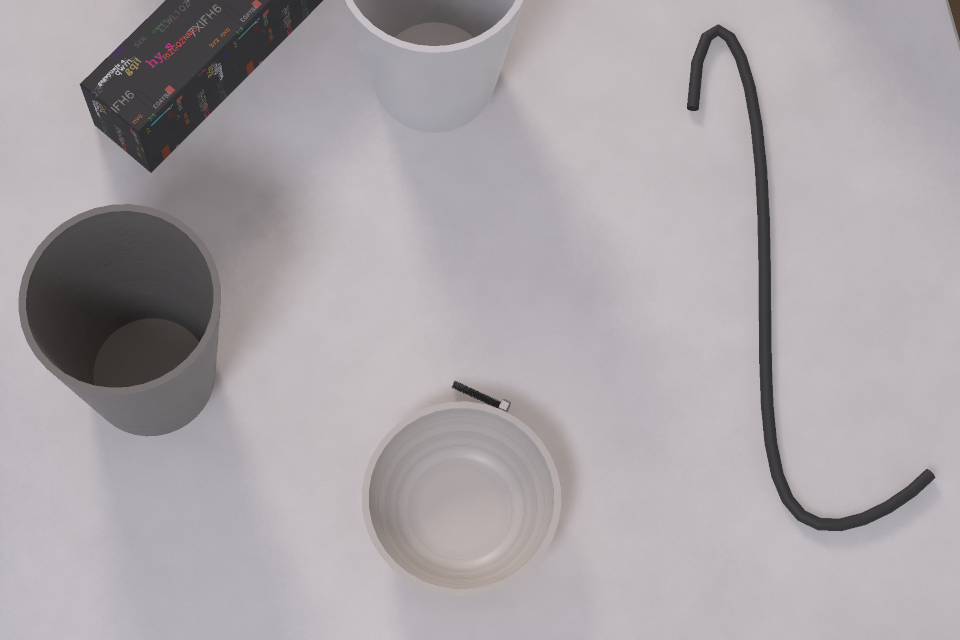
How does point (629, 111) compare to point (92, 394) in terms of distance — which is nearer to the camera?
point (92, 394)

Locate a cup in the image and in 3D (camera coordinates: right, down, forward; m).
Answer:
(126,315), at (-0.157, -0.002, 0.980)

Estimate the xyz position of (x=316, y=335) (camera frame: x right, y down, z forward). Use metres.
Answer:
(-0.073, 0.007, 0.992)

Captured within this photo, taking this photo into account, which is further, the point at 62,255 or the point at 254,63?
the point at 254,63

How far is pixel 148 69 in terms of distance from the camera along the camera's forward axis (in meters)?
0.980

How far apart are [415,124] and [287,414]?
147 mm

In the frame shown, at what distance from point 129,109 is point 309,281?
11.1 centimetres

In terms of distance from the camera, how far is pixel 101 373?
980 mm

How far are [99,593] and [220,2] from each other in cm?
26.7

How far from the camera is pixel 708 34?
1.037 metres

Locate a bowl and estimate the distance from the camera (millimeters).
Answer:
[461,498], 965 millimeters

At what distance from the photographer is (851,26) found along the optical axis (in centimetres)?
104.6

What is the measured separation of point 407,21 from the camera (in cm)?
103.1

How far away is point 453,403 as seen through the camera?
3.136ft

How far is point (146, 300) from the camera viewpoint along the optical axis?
97.2cm

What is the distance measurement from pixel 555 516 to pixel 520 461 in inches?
1.34

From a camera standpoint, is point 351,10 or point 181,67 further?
point 181,67

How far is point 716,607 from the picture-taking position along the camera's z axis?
37.65 inches

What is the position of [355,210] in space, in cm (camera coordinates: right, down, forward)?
(-5.7, -5.0, 101.1)
